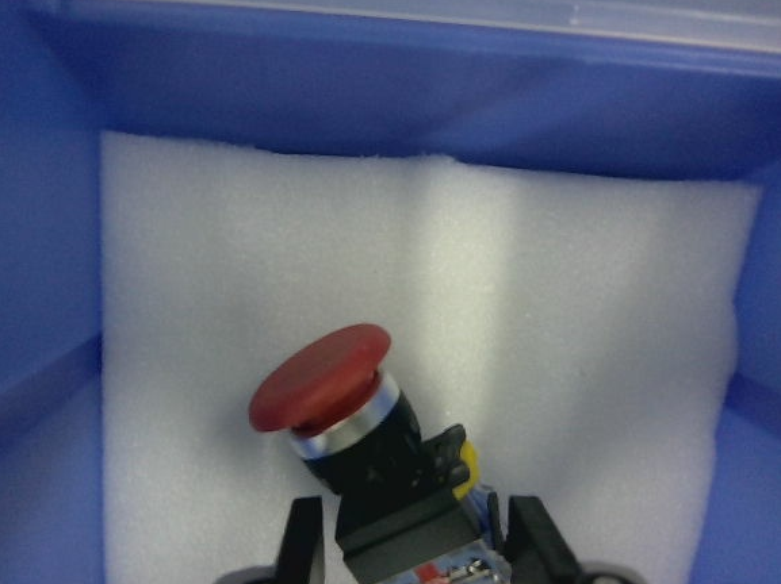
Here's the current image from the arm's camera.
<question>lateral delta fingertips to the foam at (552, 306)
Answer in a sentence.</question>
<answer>The horizontal offset in the image from the tool tip to the foam at (552, 306) is 0.04 metres to the right.</answer>
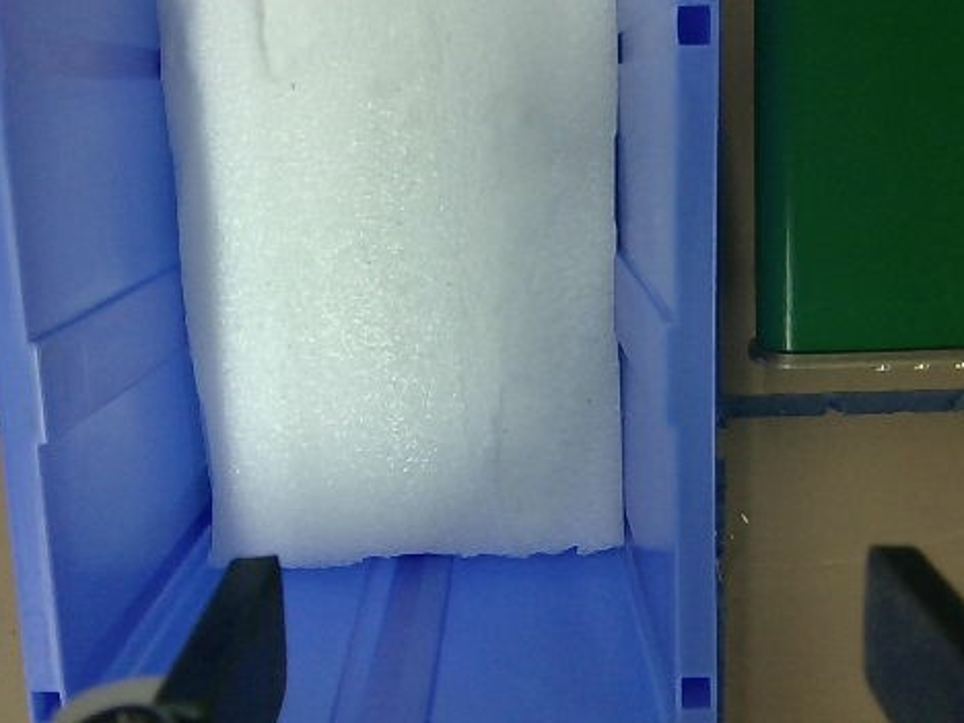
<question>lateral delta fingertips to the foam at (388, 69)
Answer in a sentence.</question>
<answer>The horizontal offset in the image from the tool tip to the foam at (388, 69) is 0.05 metres to the left.</answer>
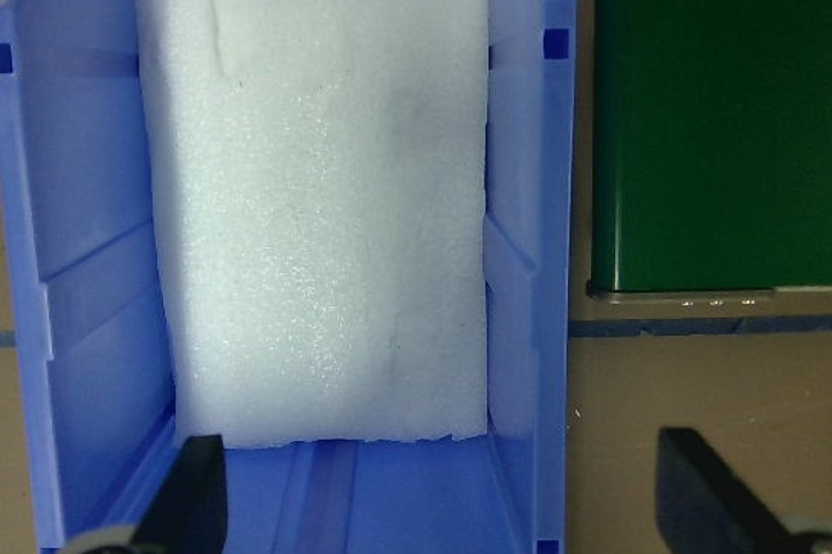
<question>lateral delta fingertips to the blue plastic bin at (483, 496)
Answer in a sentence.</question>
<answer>The horizontal offset in the image from the tool tip to the blue plastic bin at (483, 496) is 0.04 metres to the right.</answer>
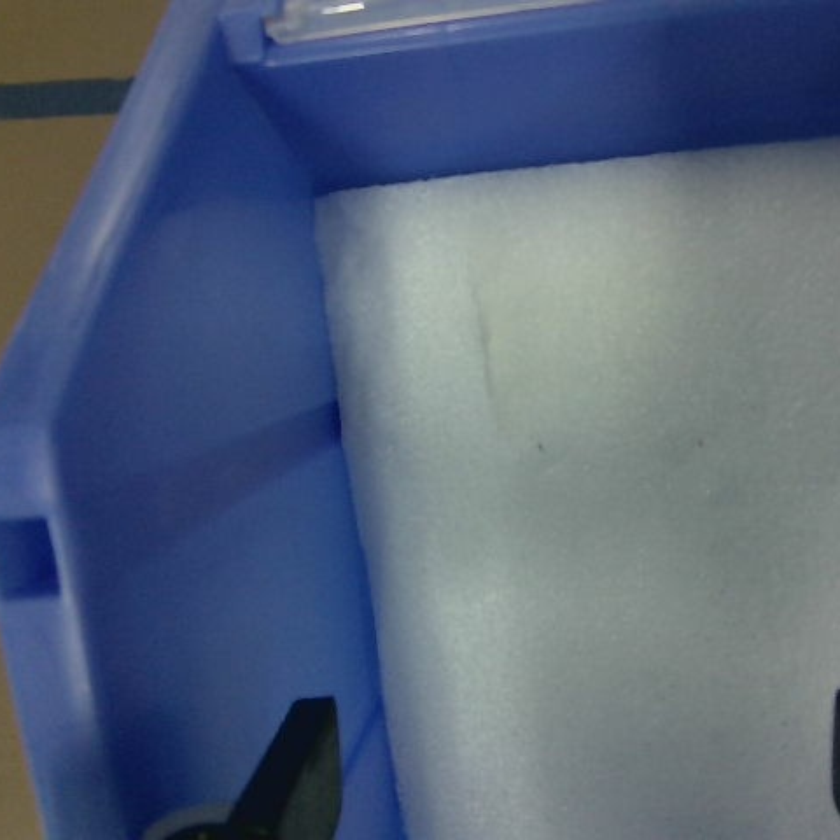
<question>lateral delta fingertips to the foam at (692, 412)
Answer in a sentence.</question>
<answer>The horizontal offset in the image from the tool tip to the foam at (692, 412) is 0.03 metres to the right.</answer>
